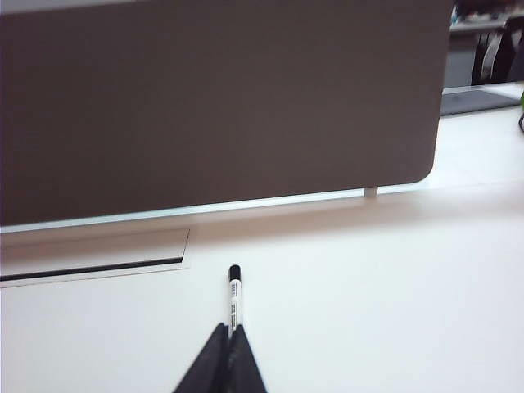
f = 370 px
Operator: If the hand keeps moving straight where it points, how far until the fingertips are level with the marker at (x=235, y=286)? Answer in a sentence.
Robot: Counting only the direction the gripper points, the marker at (x=235, y=286) is ahead of the jaw tips by 27.4cm.
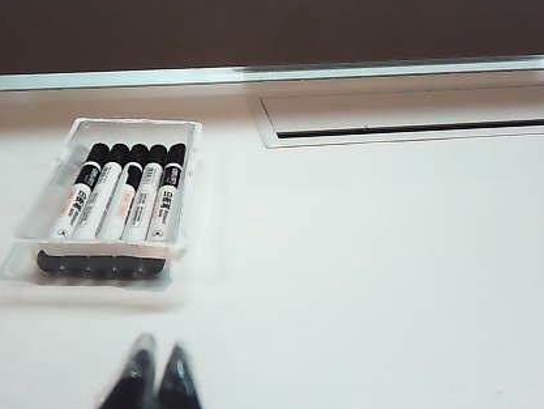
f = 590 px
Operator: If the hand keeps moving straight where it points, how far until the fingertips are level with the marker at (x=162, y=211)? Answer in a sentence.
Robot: Counting only the direction the gripper points, the marker at (x=162, y=211) is ahead of the jaw tips by 25.3cm.
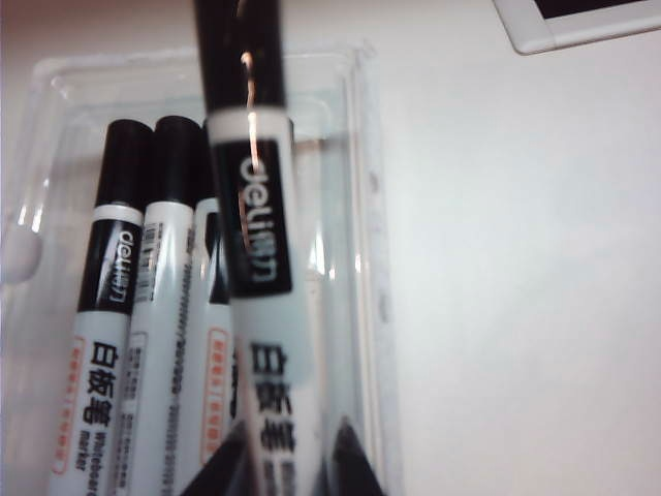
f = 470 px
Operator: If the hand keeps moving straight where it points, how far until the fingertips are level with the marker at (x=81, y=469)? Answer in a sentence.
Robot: Counting only the direction the gripper points, the marker at (x=81, y=469) is ahead of the jaw tips by 0.9cm.
